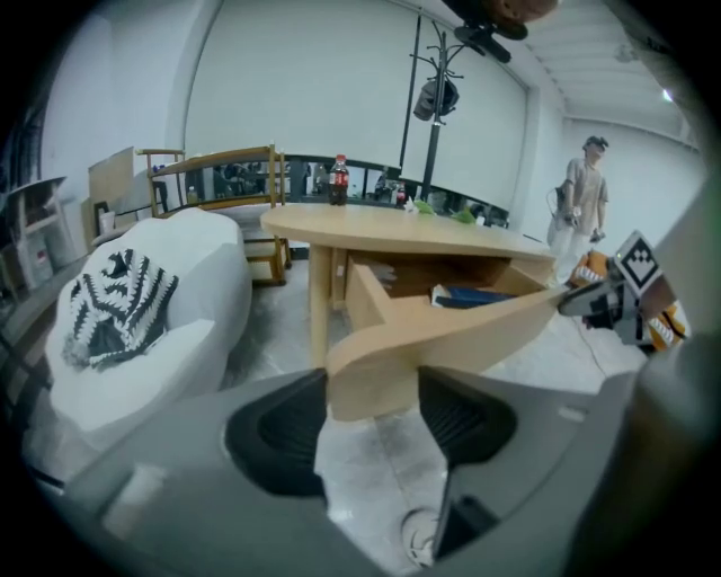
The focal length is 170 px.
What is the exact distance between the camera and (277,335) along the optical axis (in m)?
0.582

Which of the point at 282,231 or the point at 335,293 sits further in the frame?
the point at 335,293

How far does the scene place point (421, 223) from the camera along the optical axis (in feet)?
1.121

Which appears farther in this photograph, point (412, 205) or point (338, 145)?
point (338, 145)

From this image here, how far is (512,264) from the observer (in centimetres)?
29.9

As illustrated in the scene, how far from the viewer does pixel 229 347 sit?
36.3 cm

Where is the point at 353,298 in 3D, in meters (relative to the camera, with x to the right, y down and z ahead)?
(-0.020, 0.021, 0.214)

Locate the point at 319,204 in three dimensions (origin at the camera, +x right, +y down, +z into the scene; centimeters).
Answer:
(-16.3, -25.3, 52.1)

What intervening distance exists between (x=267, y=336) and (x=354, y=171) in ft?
4.706

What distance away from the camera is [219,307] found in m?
0.309

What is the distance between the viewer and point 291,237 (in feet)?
0.622

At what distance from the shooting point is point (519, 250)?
0.286 m

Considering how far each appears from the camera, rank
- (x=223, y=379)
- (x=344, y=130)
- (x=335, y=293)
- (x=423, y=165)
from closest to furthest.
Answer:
(x=335, y=293) < (x=223, y=379) < (x=344, y=130) < (x=423, y=165)

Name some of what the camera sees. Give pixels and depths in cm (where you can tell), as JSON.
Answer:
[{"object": "person", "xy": [580, 203]}, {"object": "cola bottle", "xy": [337, 182], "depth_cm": 46.7}, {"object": "striped cushion", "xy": [148, 328]}]

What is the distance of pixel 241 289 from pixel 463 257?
1.966 ft

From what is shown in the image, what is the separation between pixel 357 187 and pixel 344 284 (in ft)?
4.832

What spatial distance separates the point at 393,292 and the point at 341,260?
0.346 ft

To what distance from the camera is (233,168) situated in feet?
3.449
